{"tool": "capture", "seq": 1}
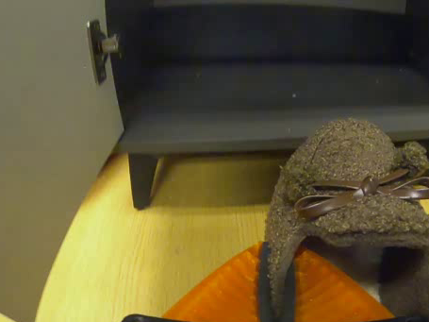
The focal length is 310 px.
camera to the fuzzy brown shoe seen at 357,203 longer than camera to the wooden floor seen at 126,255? No.
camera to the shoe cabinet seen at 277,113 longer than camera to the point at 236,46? No.
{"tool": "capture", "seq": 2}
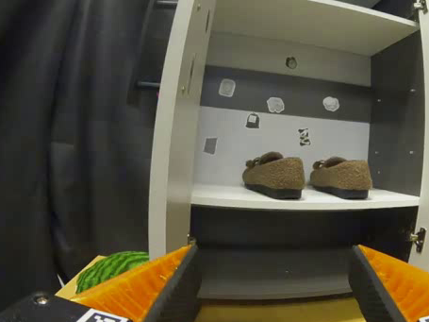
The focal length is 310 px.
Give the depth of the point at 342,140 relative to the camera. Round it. 75 cm from the camera.
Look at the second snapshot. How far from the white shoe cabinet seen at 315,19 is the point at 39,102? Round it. Close to 71 cm.
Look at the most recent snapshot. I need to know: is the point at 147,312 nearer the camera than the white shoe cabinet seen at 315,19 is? Yes.
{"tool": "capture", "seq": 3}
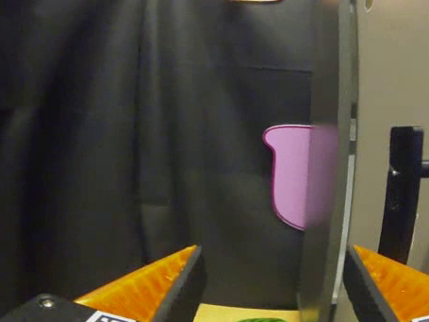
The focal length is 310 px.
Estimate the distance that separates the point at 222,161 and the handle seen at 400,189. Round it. 59 cm
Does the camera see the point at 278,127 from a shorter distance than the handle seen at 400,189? No.
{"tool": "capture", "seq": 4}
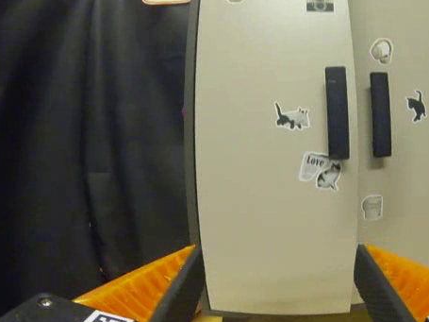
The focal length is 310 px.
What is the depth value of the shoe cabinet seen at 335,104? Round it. Close to 36 cm.
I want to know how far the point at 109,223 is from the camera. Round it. It's roughly 81 cm from the lens.
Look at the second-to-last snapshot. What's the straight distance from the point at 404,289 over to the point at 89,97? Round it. I'd say 56 cm.
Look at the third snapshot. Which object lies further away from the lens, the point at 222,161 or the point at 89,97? My answer is the point at 222,161.
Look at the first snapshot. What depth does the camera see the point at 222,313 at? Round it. Estimated at 9 cm.
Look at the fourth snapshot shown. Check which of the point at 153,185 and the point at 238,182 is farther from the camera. That would be the point at 153,185.
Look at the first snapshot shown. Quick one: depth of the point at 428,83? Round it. About 38 cm from the camera.
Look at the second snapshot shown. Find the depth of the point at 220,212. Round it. Looks like 74 cm.
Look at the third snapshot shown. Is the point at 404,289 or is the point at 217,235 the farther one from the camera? The point at 217,235 is deeper.
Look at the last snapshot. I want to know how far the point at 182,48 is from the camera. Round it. 79 cm.
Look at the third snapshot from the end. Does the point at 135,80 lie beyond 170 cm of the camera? No.
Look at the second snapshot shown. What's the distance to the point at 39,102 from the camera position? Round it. It's about 66 cm away.
